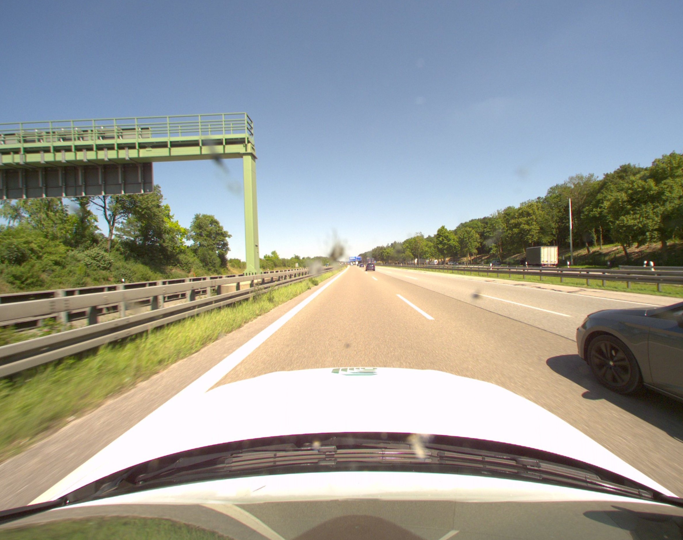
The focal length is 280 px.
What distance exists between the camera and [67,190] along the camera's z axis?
14.7 metres

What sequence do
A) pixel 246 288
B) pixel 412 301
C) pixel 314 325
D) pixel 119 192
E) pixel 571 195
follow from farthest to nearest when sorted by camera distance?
pixel 571 195, pixel 119 192, pixel 412 301, pixel 246 288, pixel 314 325

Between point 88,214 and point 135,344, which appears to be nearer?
point 135,344

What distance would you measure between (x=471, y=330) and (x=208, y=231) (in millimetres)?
55996

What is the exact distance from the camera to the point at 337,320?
24.0ft

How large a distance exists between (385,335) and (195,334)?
3.63 metres

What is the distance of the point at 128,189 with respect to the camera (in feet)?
47.7

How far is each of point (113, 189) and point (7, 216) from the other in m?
49.7

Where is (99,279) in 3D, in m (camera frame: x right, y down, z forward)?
(-24.96, 0.90, 29.99)

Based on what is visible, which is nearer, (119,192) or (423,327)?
(423,327)

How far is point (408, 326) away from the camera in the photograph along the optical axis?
648cm

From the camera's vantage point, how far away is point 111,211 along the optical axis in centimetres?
3287

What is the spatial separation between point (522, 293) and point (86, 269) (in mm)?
38080

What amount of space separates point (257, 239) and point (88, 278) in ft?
86.7

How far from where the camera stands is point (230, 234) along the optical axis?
59.0 meters

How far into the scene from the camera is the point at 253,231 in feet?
43.6

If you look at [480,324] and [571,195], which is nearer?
[480,324]

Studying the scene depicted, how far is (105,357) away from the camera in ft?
13.3

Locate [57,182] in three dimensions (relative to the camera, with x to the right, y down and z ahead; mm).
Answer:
(-14527, -4438, 14794)

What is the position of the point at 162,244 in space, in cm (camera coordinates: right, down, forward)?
(-2588, -363, 4162)

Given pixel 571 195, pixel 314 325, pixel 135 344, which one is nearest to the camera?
pixel 135 344

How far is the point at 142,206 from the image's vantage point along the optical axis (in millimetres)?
34148

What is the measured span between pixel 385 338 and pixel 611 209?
48.1 meters
